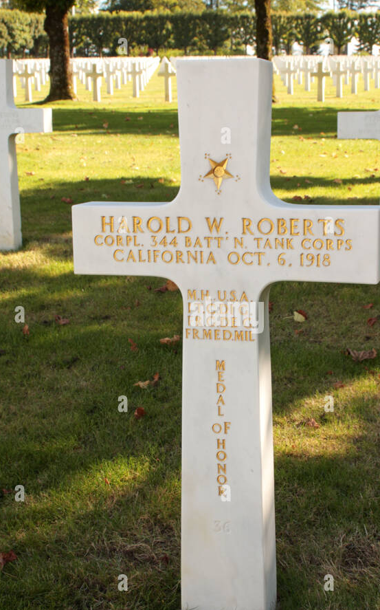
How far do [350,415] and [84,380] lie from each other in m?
1.59

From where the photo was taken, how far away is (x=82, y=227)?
286 cm

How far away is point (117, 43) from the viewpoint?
48.4 m

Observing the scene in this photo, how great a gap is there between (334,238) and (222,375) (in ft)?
1.88

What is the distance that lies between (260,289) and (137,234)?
0.46 metres

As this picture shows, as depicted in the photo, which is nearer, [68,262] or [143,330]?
[143,330]

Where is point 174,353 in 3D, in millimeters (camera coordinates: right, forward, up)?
(-95, 5247, -310)

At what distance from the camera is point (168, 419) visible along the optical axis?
4.36 metres

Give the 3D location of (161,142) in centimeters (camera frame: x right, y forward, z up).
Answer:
(-49, 1470, 283)

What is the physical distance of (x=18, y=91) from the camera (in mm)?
29540

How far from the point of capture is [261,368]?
107 inches

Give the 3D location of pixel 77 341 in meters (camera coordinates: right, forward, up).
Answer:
(-0.75, 5.53, -0.24)

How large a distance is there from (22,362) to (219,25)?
47643mm

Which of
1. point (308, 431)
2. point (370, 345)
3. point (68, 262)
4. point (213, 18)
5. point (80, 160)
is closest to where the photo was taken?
point (308, 431)

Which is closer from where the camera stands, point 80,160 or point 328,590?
point 328,590

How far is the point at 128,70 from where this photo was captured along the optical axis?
35.8 m

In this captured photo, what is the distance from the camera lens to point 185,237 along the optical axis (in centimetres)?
269

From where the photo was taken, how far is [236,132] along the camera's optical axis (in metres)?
2.56

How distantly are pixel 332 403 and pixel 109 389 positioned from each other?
4.16 ft

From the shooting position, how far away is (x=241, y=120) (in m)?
2.55

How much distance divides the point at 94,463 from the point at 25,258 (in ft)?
13.1

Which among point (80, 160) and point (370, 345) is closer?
point (370, 345)

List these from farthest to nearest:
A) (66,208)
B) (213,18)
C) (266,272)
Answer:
(213,18)
(66,208)
(266,272)
